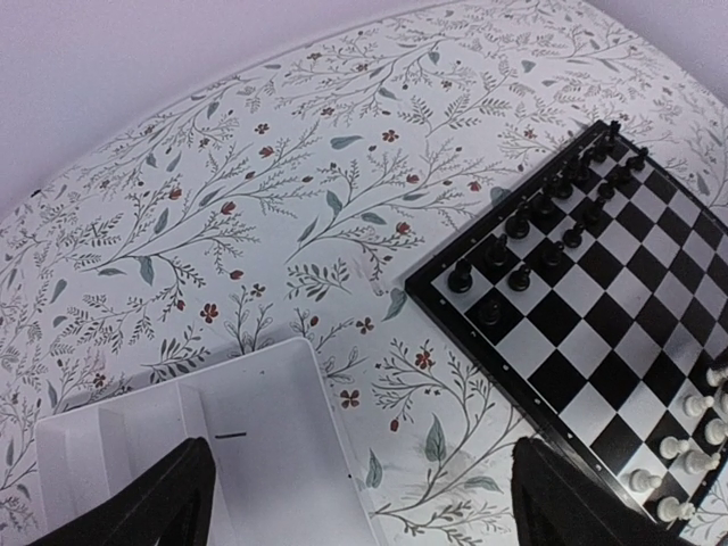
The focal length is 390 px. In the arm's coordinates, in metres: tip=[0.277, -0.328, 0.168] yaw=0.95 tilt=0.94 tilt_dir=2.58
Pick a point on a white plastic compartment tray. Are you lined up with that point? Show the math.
White plastic compartment tray: at (284, 488)
Going straight down, the gripper lands at: (385, 461)
Error right in the picture ≈ -0.068 m
Error up in the picture ≈ -0.020 m
Picture right, in the arm's axes = (cos(yaw), sin(yaw)) = (cos(0.95), sin(0.95)) = (0.582, 0.813)
Picture up, in the arm's axes = (-sin(yaw), cos(yaw)) = (-0.813, 0.582)
Move = error right × picture right + error up × picture up = -0.068 × (0.582, 0.813) + (-0.020) × (-0.813, 0.582) = (-0.023, -0.067) m
Goal = tip + move = (0.277, -0.328) + (-0.023, -0.067) = (0.254, -0.395) m
Distance to move = √((-0.023)² + (-0.067)²) = 0.071 m
Lined up (within 0.02 m)? 0.071 ≥ 0.02, so no
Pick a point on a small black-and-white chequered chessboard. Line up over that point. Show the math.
Small black-and-white chequered chessboard: at (615, 332)
Going straight down, the gripper lands at: (385, 461)
Error right in the picture ≈ 0.171 m
Error up in the picture ≈ 0.072 m
Picture right, in the arm's axes = (cos(yaw), sin(yaw)) = (cos(0.95), sin(0.95)) = (0.582, 0.813)
Picture up, in the arm's axes = (-sin(yaw), cos(yaw)) = (-0.813, 0.582)
Move = error right × picture right + error up × picture up = 0.171 × (0.582, 0.813) + 0.072 × (-0.813, 0.582) = (0.041, 0.181) m
Goal = tip + move = (0.277, -0.328) + (0.041, 0.181) = (0.318, -0.147) m
Distance to move = √(0.041² + 0.181²) = 0.186 m
Lined up before moving (within 0.02 m)? 0.186 ≥ 0.02, so no
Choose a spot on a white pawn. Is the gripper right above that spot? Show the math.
White pawn: at (643, 480)
Going straight down, the gripper lands at: (385, 461)
Error right in the picture ≈ 0.170 m
Error up in the picture ≈ -0.035 m
Picture right, in the arm's axes = (cos(yaw), sin(yaw)) = (cos(0.95), sin(0.95)) = (0.582, 0.813)
Picture up, in the arm's axes = (-sin(yaw), cos(yaw)) = (-0.813, 0.582)
Move = error right × picture right + error up × picture up = 0.170 × (0.582, 0.813) + (-0.035) × (-0.813, 0.582) = (0.127, 0.118) m
Goal = tip + move = (0.277, -0.328) + (0.127, 0.118) = (0.404, -0.210) m
Distance to move = √(0.127² + 0.118²) = 0.173 m
Lined up (within 0.02 m)? 0.173 ≥ 0.02, so no
